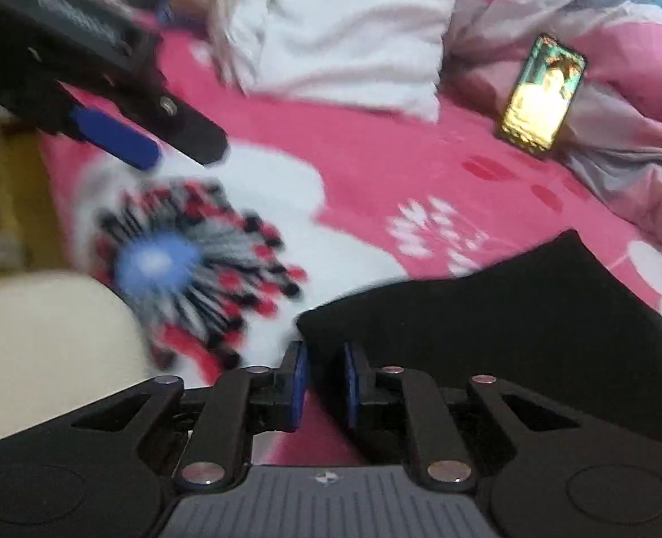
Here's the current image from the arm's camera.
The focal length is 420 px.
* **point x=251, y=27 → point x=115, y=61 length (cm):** 24.4
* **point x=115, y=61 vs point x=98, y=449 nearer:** point x=98, y=449
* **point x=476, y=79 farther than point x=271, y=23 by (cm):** 16.6
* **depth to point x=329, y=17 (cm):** 34.2
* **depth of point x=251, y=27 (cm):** 31.8
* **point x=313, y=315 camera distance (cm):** 15.5
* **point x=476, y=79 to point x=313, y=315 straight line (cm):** 47.0
